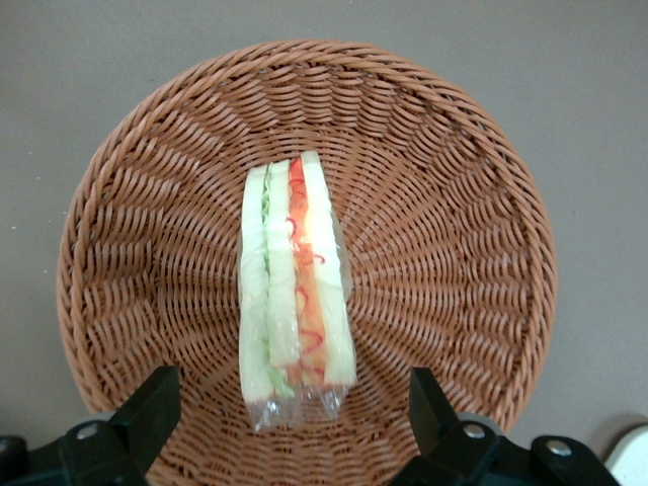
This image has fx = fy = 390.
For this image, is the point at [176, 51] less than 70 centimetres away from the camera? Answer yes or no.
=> Yes.
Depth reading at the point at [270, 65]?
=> About 22.1 centimetres.
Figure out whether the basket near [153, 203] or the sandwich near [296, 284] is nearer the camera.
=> The sandwich.
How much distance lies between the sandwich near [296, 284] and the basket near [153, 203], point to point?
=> About 13.0 centimetres.
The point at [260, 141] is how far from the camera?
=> About 26.3 centimetres.
